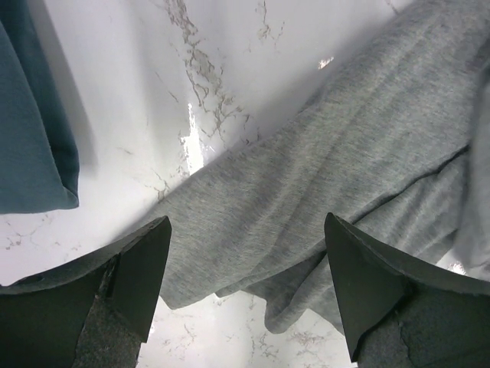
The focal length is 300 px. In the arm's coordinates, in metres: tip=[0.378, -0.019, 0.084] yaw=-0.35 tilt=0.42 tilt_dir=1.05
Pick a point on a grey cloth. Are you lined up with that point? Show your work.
Grey cloth: pixel (375, 155)
Going straight down, the gripper lands at: (240, 174)
Offset right in the picture ≈ 0.092 m
Offset up in the picture ≈ 0.009 m
Picture right, in the arm's axes = (cos(yaw), sin(yaw)) = (cos(-0.35), sin(-0.35)) = (0.939, -0.343)
Picture up, in the arm's axes = (-sin(yaw), cos(yaw)) = (0.343, 0.939)
Move = offset right * picture right + offset up * picture up = 0.092 * (0.939, -0.343) + 0.009 * (0.343, 0.939) = (0.089, -0.023) m
Goal = tip + move = (0.378, -0.019) + (0.089, -0.023) = (0.467, -0.042) m
Distance to move = sqrt(0.089^2 + (-0.023)^2) = 0.092 m
Lined up (within 0.02 m)? 0.092 >= 0.02, so no
